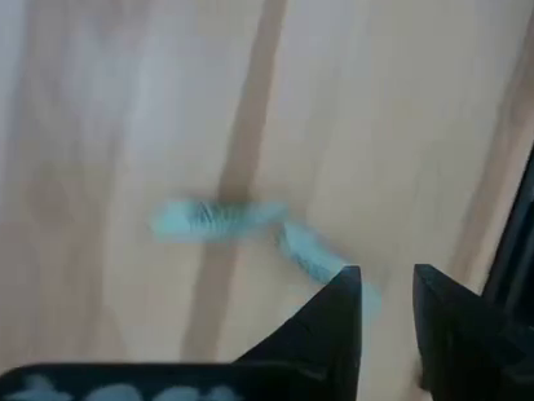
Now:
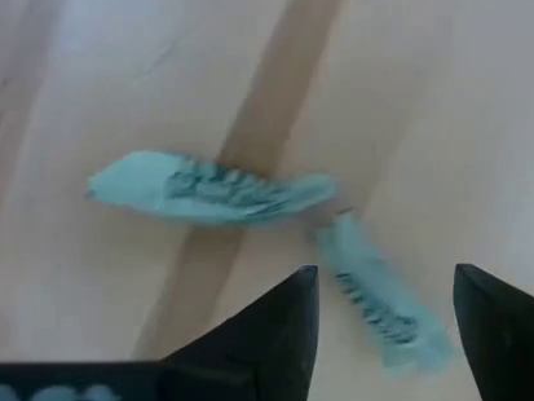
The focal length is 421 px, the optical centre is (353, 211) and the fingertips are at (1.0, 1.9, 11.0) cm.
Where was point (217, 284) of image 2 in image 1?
[227, 276]
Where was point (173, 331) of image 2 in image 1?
[205, 315]
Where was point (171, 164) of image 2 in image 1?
[192, 208]
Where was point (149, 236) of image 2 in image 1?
[183, 250]
